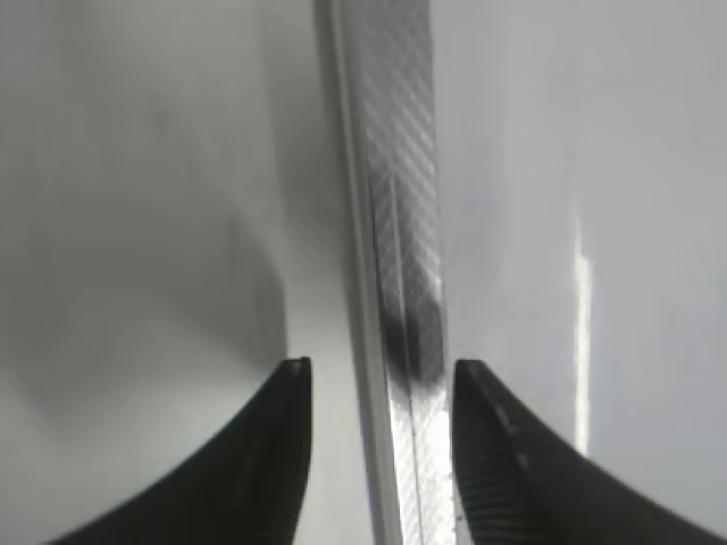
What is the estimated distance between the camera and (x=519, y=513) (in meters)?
0.076

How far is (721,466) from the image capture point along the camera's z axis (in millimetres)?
182

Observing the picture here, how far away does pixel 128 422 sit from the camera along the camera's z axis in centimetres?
12.6

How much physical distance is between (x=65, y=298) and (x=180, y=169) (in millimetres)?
35

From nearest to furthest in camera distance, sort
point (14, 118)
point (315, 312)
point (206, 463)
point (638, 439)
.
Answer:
point (206, 463), point (14, 118), point (315, 312), point (638, 439)

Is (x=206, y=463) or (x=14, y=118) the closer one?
(x=206, y=463)

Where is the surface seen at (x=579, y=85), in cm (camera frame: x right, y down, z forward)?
(5.0, -3.9, 13.0)

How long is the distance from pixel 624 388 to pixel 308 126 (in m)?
0.113

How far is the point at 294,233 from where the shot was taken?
0.411 feet

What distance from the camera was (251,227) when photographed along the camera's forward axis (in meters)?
0.122

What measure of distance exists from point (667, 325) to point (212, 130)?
0.424 feet

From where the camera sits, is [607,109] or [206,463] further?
[607,109]

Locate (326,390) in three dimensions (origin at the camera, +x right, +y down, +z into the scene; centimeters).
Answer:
(-0.9, 3.4, 13.9)

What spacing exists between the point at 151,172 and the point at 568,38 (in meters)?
0.097

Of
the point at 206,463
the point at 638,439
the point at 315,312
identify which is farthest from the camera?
the point at 638,439

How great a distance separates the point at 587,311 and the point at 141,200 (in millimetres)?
111

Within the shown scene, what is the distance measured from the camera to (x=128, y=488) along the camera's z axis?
130 millimetres

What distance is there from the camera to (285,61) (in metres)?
0.114

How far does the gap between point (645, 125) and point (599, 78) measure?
0.69 inches

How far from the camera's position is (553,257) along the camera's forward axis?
0.453ft

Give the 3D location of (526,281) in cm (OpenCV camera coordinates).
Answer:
(4.0, 0.7, 13.8)

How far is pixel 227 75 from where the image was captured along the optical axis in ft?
0.367

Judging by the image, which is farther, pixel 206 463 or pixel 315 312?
pixel 315 312
